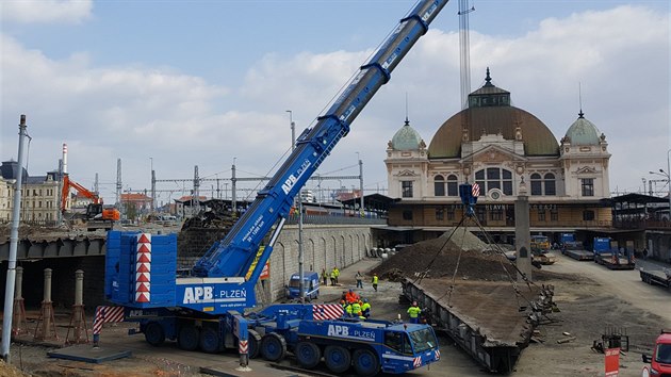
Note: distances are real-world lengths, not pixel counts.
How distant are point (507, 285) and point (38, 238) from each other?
27.4 meters

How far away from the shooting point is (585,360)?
65.8 feet

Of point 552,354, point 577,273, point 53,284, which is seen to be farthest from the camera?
point 577,273

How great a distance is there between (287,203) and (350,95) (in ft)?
17.2

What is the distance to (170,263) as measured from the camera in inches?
712

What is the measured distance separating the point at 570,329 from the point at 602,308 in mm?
8085

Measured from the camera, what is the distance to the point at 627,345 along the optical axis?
836 inches

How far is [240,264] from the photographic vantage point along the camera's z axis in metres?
20.2

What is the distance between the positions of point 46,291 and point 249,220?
10025 mm

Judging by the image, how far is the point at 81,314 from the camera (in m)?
22.3

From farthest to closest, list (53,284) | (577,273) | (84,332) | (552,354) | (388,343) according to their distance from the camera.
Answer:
(577,273) > (53,284) > (84,332) > (552,354) > (388,343)

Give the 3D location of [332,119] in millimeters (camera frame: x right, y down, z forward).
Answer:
(-106, -2747, 21875)

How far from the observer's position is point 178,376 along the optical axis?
16297mm

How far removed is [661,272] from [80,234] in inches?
1617

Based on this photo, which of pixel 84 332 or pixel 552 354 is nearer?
pixel 552 354

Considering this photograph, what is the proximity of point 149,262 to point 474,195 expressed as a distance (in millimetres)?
13077

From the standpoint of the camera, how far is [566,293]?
39406 mm

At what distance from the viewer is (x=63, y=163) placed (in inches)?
2325

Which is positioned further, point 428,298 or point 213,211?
point 213,211

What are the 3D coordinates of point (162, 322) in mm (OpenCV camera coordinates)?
(-6639, 5127, 20984)

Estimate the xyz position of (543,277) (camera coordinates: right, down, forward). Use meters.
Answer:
(17.81, 7.61, 46.78)

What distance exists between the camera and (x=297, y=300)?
3028cm

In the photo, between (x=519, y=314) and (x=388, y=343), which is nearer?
(x=388, y=343)
